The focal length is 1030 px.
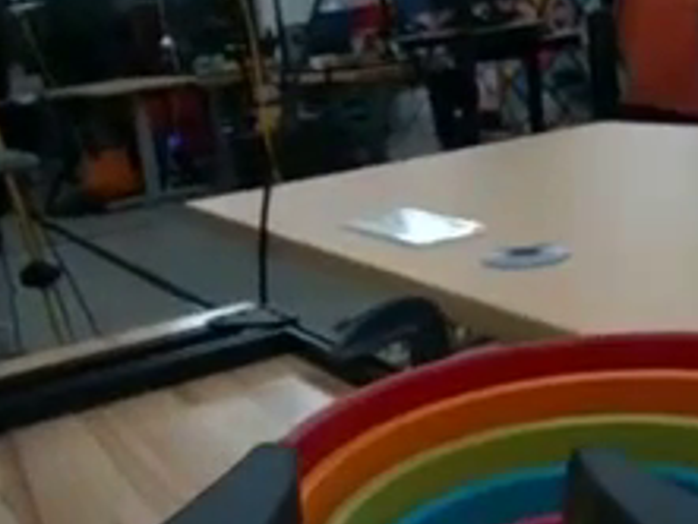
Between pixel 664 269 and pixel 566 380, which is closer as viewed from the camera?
pixel 566 380

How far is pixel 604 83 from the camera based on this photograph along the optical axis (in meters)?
4.523

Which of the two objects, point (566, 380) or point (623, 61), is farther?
point (623, 61)

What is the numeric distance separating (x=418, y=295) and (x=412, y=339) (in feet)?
0.338

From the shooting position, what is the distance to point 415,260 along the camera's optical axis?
0.908 metres

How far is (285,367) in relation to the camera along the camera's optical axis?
2.611 feet

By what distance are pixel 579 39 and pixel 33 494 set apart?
4.353 m

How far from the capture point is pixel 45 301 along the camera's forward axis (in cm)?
140.0

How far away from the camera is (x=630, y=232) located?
93.5cm

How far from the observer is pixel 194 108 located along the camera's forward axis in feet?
16.803

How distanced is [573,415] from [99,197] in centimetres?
484.7

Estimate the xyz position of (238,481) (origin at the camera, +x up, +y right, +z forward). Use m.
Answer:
(-0.021, -0.010, 0.095)

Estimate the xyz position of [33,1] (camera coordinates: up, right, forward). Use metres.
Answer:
(1.251, -1.523, 4.957)

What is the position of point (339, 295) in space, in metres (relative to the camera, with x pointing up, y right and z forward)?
(-0.031, -0.009, 0.929)

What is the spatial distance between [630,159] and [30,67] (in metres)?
4.185

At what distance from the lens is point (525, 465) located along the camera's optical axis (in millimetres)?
402

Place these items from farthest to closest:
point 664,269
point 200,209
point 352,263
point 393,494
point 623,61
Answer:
point 623,61, point 200,209, point 352,263, point 664,269, point 393,494

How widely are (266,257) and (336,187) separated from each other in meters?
0.261

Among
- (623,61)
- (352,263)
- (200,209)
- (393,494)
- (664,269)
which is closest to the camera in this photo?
(393,494)

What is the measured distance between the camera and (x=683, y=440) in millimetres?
388

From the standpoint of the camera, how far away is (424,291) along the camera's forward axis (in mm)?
838

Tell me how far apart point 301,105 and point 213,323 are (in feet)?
13.095
